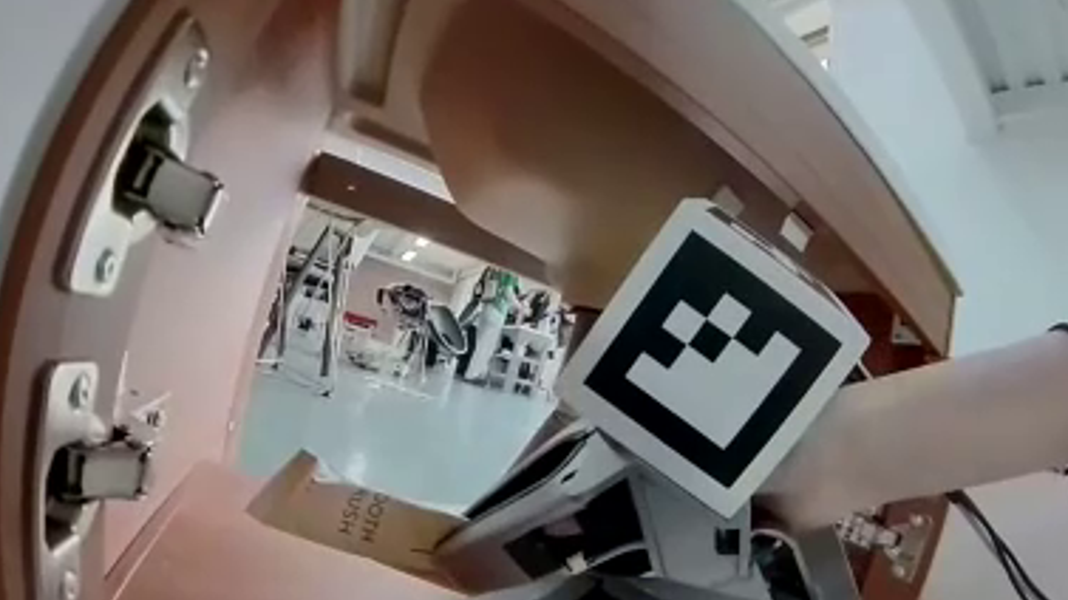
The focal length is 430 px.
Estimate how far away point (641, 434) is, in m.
0.116
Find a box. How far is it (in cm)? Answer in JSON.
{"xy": [720, 346], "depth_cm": 11.1}
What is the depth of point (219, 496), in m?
0.210
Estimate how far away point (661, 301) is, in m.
0.112
